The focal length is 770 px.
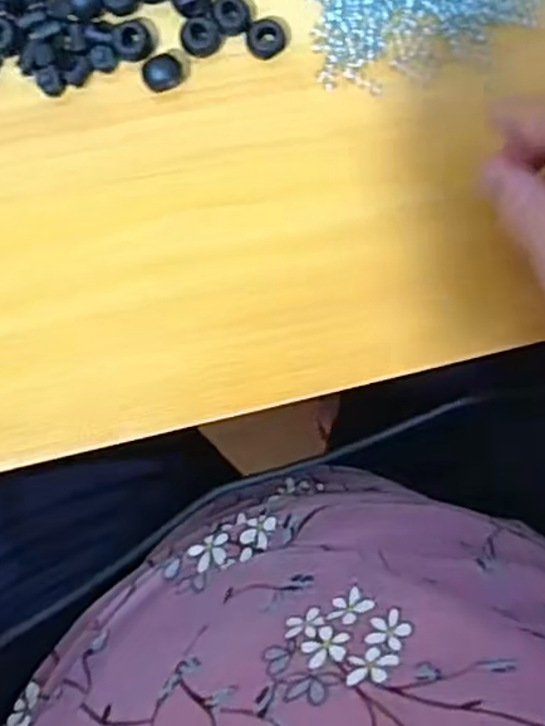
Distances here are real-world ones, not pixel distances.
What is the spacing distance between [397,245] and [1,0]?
0.197 m

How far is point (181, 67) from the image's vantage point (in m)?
0.329

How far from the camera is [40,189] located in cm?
32.9

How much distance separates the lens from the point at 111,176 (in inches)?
12.95

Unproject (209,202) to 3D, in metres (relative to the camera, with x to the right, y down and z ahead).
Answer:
(-0.027, -0.071, 0.332)

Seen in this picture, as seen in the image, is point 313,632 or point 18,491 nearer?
point 313,632

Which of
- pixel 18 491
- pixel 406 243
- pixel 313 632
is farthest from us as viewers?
pixel 18 491

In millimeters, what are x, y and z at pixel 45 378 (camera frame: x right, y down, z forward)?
(-93, 4, 336)

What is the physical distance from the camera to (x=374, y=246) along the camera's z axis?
13.26 inches

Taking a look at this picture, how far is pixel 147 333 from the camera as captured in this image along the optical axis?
0.337 m

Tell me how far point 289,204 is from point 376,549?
15.4cm

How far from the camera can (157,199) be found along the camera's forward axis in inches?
13.00

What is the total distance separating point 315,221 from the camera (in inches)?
13.22

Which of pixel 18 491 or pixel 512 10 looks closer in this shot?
pixel 512 10

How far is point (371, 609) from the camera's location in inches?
12.04

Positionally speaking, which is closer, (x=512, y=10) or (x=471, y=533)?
(x=512, y=10)

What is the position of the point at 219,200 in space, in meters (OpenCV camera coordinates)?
(-0.023, -0.072, 0.333)

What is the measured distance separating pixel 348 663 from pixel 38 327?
17.9 cm

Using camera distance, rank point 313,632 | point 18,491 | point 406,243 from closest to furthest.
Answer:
point 313,632, point 406,243, point 18,491

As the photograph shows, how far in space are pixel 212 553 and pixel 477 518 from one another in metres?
0.126

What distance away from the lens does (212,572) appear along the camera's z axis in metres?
0.368

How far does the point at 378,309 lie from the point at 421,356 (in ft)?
0.092

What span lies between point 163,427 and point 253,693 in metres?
0.109
